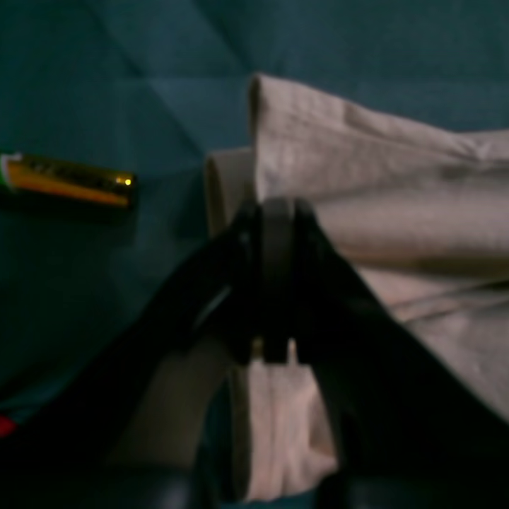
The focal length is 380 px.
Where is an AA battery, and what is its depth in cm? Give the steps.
Location: (59, 181)
Edge pixels: (52, 196), (57, 160)
Size in the image = sqrt((57 - 52)**2 + (196 - 160)**2) = 36 px
True size ~ 1.3 cm
Distance = focal length * true size / size in the image = 380 * 1.3 / 36 = 13.7 cm
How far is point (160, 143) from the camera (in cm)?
14.7
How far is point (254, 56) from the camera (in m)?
0.146
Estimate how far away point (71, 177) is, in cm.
13.4
